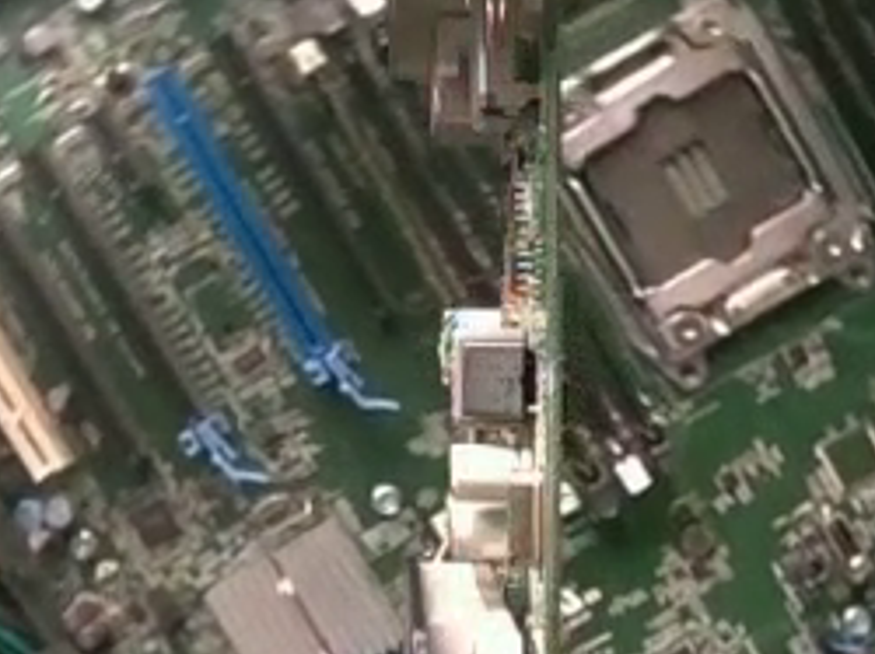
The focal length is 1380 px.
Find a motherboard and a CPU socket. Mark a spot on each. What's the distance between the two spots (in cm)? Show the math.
Motherboard: pixel (141, 232), depth ≈ 39.2 cm
CPU socket: pixel (715, 194), depth ≈ 38.8 cm
Gap across the image ≈ 16.3 cm
Depth gap = 39.2 - 38.8 = 0.4 cm
Straight-line distance = √(gap across the image² + depth gap²) = √(16.3² + 0.4²) = 16.3 cm
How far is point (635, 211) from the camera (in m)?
0.388
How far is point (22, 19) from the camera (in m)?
0.388
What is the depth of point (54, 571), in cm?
39.9
